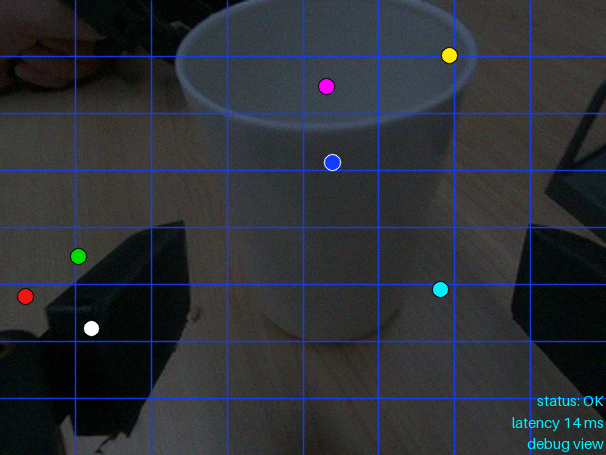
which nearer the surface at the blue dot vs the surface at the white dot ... surface at the white dot
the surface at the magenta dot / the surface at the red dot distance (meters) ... 0.157
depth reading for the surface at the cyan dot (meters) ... 0.171
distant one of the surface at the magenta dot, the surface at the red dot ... surface at the red dot
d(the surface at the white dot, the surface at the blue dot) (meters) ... 0.054
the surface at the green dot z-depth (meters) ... 0.195
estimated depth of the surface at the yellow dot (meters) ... 0.110
